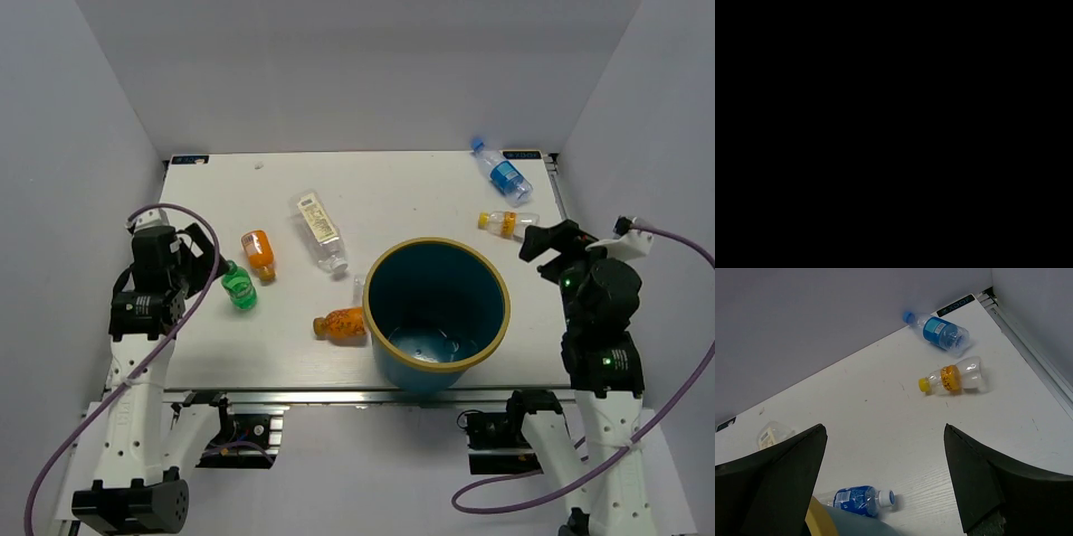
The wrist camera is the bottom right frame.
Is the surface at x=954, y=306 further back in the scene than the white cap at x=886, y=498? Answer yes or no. yes
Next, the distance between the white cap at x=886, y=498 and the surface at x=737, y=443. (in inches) Around 26.2 in.
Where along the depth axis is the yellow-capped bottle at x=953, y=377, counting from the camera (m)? Roughly 0.460 m from the viewpoint.
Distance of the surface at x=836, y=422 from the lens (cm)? Approximately 61.9 cm.
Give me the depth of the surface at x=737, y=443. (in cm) It's 78.2 cm away.
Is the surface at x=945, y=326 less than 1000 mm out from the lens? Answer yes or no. yes
